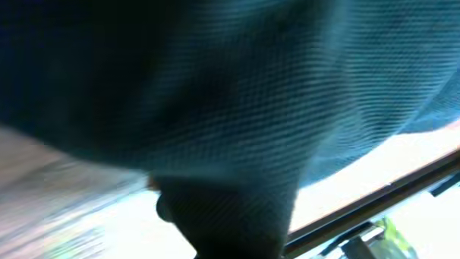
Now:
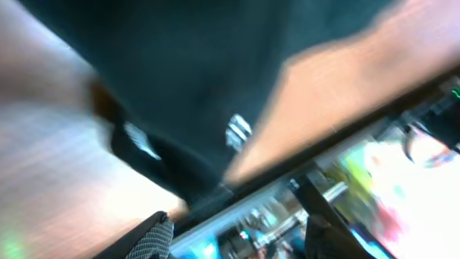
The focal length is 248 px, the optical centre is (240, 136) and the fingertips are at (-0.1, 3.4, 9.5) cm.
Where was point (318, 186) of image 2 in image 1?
[369, 244]
